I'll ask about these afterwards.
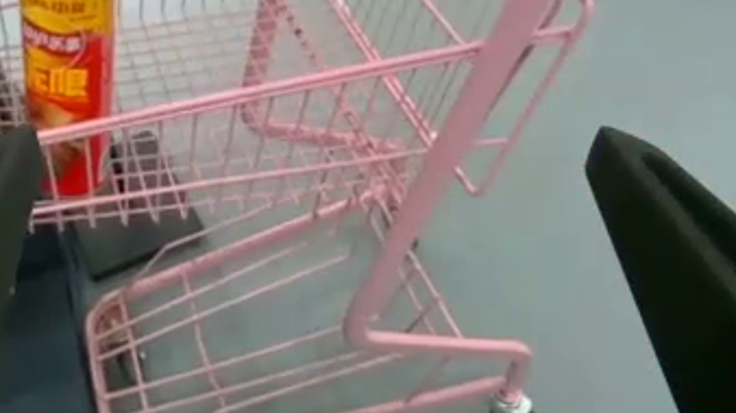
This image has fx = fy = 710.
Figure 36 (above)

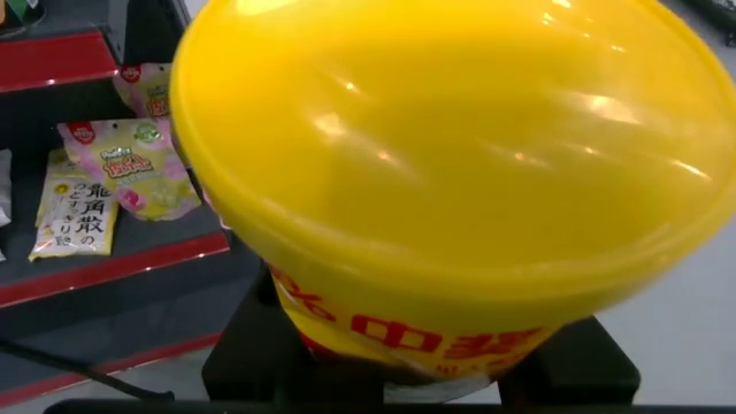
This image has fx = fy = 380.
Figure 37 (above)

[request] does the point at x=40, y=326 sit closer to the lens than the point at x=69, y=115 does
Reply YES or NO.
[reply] NO
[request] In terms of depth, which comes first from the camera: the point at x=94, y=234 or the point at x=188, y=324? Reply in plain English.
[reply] The point at x=94, y=234 sits closer.
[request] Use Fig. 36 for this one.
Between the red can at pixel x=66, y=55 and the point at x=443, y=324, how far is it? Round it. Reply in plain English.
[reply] Looks like 0.9 meters.
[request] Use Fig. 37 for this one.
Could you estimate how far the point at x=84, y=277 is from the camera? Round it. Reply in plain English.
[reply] 0.7 meters or so.
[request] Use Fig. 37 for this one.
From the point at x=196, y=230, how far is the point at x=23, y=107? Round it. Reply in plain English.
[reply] Looks like 0.4 meters.
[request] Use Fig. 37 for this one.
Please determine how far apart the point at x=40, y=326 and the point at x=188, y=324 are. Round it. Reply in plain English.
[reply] approx 0.4 meters
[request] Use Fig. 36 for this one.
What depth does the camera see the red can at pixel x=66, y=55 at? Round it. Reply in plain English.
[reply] Somewhere near 0.5 meters.
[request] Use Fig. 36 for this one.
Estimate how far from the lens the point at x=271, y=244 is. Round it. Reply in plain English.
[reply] I'd estimate 1.3 meters.
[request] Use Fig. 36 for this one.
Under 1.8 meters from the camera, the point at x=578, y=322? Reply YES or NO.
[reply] YES
